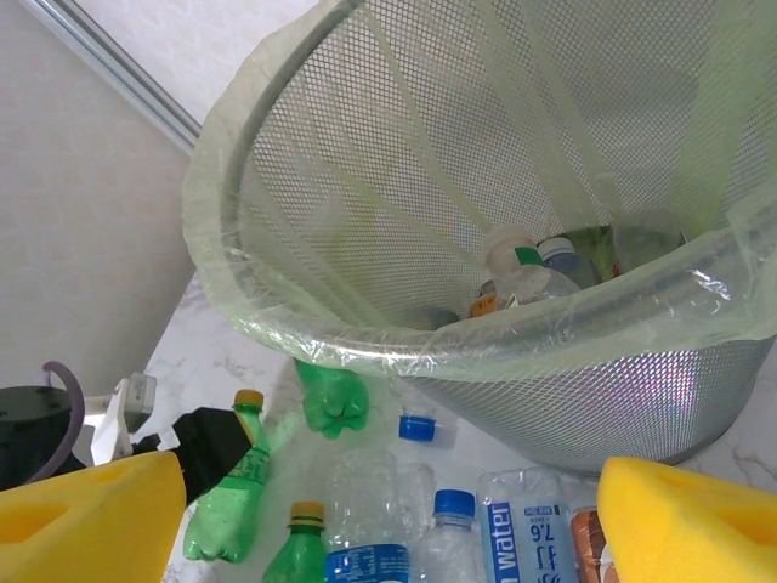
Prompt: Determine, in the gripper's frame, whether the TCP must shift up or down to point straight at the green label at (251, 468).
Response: down

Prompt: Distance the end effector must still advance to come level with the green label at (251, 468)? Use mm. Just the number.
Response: 276

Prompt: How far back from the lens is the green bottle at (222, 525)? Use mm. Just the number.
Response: 425

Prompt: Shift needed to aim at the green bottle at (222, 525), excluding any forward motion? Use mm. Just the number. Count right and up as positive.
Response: (-151, -292)

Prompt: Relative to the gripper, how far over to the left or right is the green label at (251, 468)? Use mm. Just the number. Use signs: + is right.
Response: -135

